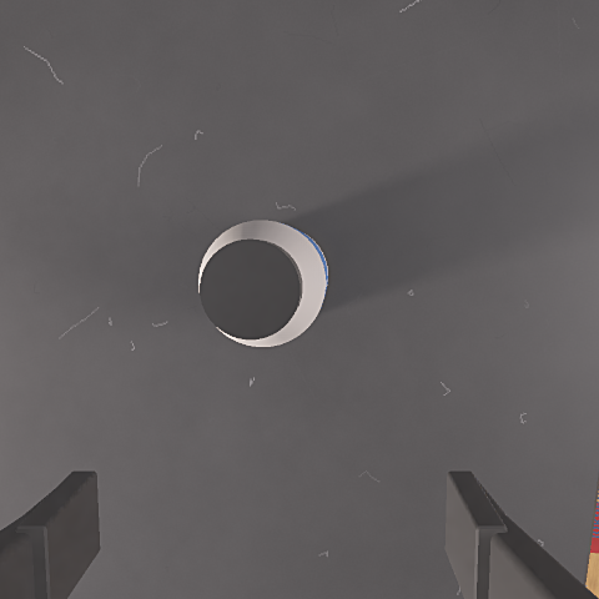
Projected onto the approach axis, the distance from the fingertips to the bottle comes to 29 mm.
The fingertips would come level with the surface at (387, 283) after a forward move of 121 mm.
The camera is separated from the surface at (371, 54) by 265 mm.
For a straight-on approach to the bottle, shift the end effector 5 mm to the left and 57 mm up.
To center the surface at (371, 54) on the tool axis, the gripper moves 35 mm to the right and 147 mm up.
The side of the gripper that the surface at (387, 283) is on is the right.
